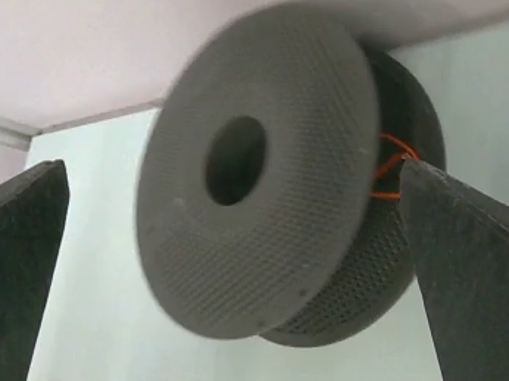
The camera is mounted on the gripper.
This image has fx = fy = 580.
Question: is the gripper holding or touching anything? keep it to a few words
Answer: doesn't look like it's holding anything

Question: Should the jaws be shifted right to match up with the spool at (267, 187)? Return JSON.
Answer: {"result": true}

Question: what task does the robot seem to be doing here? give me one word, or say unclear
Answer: unclear

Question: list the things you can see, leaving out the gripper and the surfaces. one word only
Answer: spool

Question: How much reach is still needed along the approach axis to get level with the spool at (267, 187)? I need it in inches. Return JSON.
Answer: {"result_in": 3.3}

